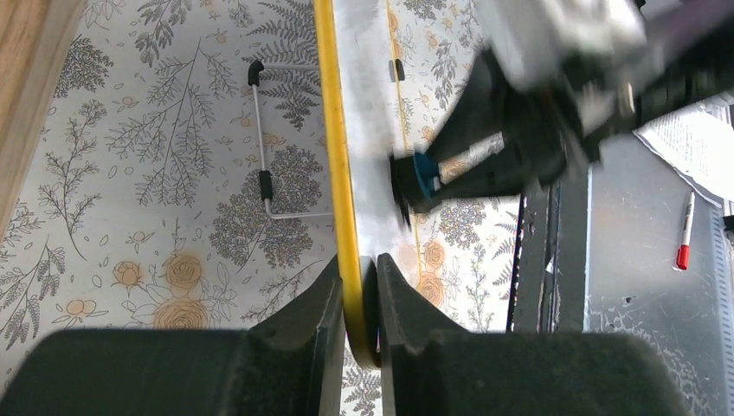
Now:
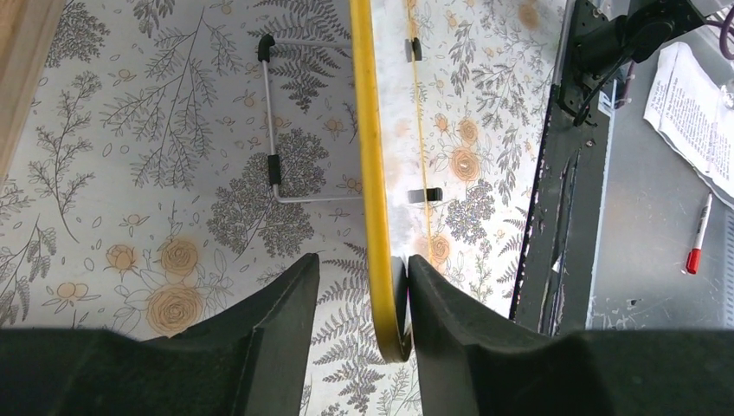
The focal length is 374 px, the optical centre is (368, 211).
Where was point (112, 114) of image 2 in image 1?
[117, 138]
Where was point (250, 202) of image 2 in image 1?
[250, 216]
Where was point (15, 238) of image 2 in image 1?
[25, 259]
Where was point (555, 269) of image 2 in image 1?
[548, 270]
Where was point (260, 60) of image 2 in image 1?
[251, 84]
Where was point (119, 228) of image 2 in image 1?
[125, 245]
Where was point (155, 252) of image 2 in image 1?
[160, 267]
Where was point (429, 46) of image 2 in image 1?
[413, 64]
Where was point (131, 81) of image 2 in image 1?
[133, 108]
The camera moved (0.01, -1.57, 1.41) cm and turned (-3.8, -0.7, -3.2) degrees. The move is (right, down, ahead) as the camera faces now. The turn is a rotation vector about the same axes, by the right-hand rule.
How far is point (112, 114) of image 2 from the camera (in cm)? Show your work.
Same point in image 1: (117, 138)
Lens distortion: small
Without the rotation = (117, 138) rotated by (3.8, 0.7, 3.2) degrees = (125, 99)
Disparity in y = 99 - 114 = -15 px
Pixels from centre = 99 - 211 = -112 px
Depth = (focal length · move down - pixels from centre · move ahead) / disparity = (374 · (-1.57) - (-112) · 1.41) / (-15) = (-587.18 - (-157.92)) / (-15) = -429.26 / (-15) = 28.6 cm
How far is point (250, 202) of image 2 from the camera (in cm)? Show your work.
Same point in image 1: (250, 216)
Lens distortion: small
Without the rotation = (250, 216) rotated by (3.8, 0.7, 3.2) degrees = (255, 185)
Disparity in y = 185 - 202 = -17 px
Pixels from centre = 185 - 211 = -26 px
Depth = (focal length · move down - pixels from centre · move ahead) / disparity = (374 · (-1.57) - (-26) · 1.41) / (-17) = (-587.18 - (-36.66)) / (-17) = -550.52 / (-17) = 32.4 cm
